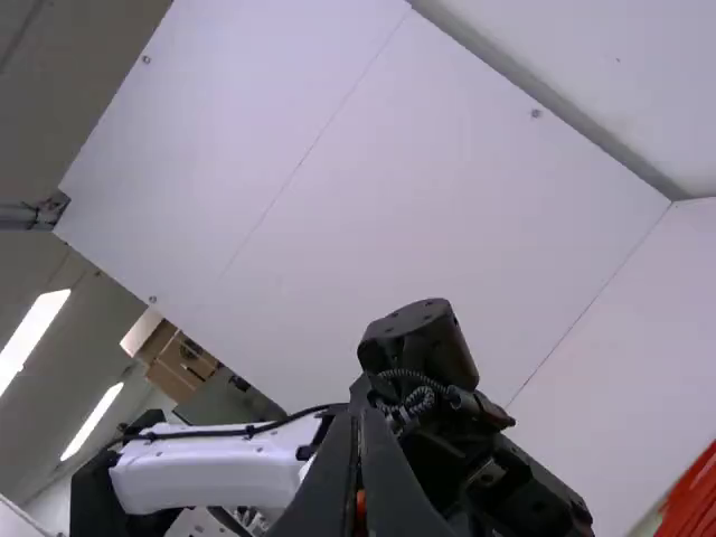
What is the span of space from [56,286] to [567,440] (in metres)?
3.006

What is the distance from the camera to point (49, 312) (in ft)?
9.057

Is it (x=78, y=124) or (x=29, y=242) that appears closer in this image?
(x=78, y=124)

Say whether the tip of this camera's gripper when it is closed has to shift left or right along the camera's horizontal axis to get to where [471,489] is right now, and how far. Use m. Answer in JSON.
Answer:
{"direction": "right", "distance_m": 0.053}

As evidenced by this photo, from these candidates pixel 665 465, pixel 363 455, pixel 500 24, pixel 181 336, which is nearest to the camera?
pixel 363 455

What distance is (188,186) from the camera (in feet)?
2.752

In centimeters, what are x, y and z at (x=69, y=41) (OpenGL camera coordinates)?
(-111.7, 89.4, -167.6)

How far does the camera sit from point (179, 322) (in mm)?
862

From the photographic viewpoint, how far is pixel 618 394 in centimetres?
58.8

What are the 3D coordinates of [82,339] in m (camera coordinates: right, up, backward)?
(-2.057, -0.488, -3.227)

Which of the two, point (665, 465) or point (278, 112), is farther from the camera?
point (278, 112)

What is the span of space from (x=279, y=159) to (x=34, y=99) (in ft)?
4.907

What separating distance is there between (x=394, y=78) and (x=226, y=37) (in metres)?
0.323

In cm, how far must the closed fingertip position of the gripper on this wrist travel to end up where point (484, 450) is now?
14.6

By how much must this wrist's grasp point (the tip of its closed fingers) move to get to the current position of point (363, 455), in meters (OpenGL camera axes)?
(0.000, 0.005, 0.023)

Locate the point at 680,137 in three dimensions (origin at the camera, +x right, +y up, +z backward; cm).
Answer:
(48.7, 20.7, -65.9)

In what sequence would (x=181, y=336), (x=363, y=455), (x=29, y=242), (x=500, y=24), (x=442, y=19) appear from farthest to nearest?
(x=181, y=336) → (x=29, y=242) → (x=442, y=19) → (x=500, y=24) → (x=363, y=455)

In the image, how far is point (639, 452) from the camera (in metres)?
0.495

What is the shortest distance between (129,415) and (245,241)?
401.3 cm

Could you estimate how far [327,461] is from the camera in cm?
6.9

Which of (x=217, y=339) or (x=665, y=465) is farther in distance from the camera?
(x=217, y=339)

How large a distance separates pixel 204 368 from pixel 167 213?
80.41 inches

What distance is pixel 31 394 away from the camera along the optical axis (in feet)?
10.174

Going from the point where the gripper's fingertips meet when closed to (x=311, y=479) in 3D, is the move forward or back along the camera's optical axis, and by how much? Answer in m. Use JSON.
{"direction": "back", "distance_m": 0.030}

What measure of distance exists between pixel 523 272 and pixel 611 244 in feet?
0.545

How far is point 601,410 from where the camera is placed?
594mm

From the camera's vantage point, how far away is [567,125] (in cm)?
79.0
